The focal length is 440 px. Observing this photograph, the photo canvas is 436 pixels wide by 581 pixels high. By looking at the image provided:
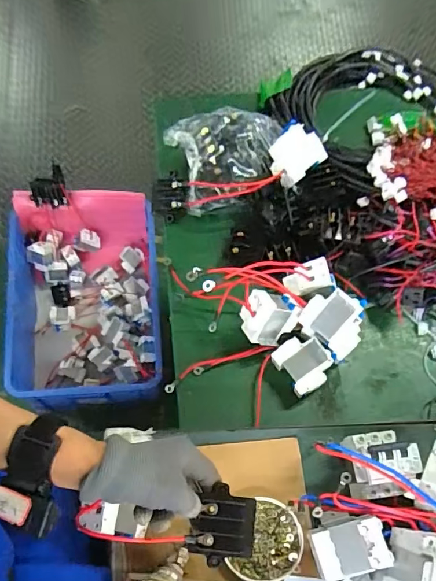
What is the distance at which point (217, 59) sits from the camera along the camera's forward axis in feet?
7.020

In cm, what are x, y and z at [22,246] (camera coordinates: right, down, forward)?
(-59.6, -10.5, 138.3)

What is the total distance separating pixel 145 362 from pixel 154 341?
0.068m

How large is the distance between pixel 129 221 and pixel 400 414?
1046 millimetres

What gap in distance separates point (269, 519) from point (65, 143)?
171.7 centimetres

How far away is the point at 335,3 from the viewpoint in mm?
2371

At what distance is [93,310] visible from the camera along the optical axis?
1.428 m

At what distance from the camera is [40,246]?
4.518 ft

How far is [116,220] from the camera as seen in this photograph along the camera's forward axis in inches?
56.72

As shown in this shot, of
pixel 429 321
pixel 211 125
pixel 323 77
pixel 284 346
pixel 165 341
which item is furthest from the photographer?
pixel 165 341

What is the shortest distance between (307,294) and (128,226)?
3.001 ft

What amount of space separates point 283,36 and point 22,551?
7.089ft

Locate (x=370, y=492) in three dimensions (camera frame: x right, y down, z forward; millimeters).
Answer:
(180, 241, 478)

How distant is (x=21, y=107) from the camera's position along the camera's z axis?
195.0 cm

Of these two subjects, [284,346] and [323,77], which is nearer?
[284,346]

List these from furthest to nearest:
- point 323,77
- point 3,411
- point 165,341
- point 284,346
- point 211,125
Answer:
point 165,341, point 323,77, point 211,125, point 284,346, point 3,411

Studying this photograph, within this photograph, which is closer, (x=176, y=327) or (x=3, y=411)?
(x=3, y=411)

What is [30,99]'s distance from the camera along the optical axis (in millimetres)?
1951

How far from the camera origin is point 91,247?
4.771 ft

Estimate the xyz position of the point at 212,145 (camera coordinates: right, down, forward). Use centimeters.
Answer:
(-1.3, -20.9, 79.5)

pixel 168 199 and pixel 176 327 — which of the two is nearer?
pixel 176 327

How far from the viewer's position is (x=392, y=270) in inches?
28.40

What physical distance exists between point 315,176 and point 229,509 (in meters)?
0.567
